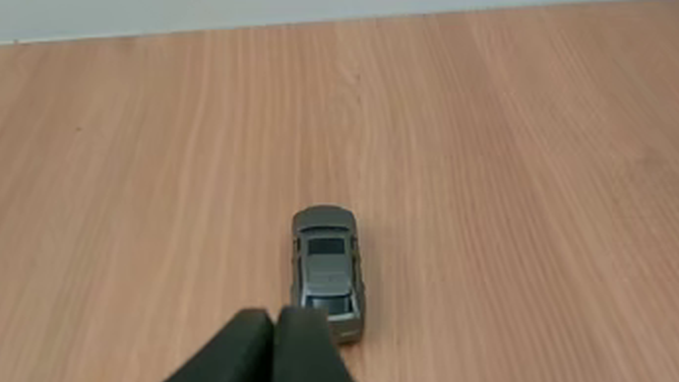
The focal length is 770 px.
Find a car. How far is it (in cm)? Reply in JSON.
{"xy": [327, 282], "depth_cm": 27.1}
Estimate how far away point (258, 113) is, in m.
0.40
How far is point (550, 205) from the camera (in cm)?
33.3
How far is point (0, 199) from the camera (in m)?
0.35
